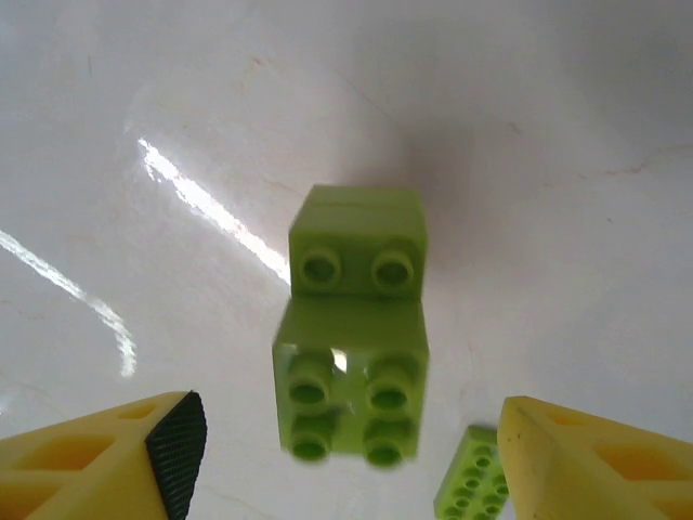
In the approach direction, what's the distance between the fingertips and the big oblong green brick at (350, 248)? Around 1.9cm
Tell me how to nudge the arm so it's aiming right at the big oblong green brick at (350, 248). Left 0.0cm; up 3.1cm
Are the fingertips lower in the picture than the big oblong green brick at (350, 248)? Yes
